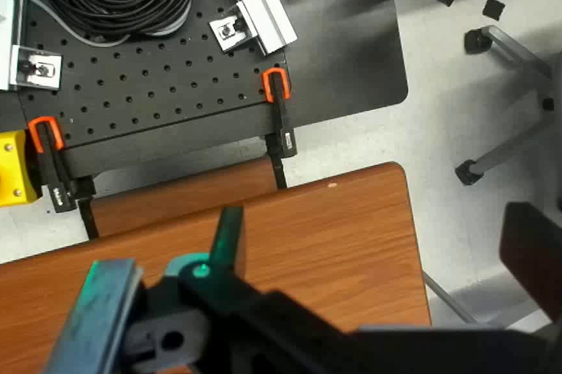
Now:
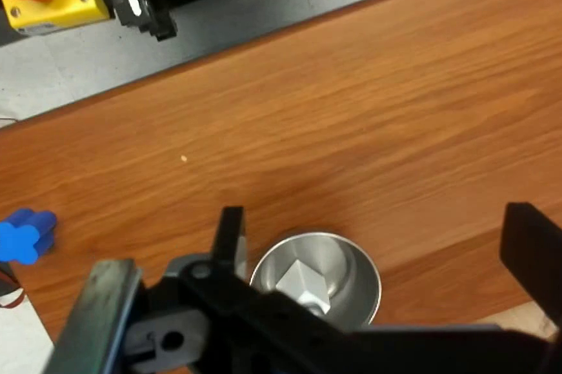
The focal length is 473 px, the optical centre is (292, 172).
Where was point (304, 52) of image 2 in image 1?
[191, 240]
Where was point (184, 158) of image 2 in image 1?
hidden
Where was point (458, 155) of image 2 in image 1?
hidden
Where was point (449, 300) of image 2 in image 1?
out of view
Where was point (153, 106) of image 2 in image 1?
[63, 275]
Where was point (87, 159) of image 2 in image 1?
[1, 314]
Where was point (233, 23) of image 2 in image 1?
hidden
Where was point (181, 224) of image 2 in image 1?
hidden
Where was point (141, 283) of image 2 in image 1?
on the gripper
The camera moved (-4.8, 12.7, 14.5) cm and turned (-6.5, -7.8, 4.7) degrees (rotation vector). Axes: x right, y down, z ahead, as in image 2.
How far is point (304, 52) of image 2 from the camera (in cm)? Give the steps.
Same point in image 1: (191, 240)
Lens distortion: small
Corrected for the turn = (191, 240) rotated by (6.5, 7.8, -4.7) degrees = (261, 190)
Shift in y = 190 - 52 = 138 px
Pixels from centre = 190 - 172 = 18 px
Depth = (focal length * move down - pixels from centre * move ahead) / shift = (473 * 12.7 - 18 * 14.5) / 138 = (6007.1 - 261) / 138 = 5746.1 / 138 = 41.6 cm
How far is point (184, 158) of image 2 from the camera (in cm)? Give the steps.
Same point in image 1: hidden, so can't triangulate
Depth by eye ≈ 43.1 cm
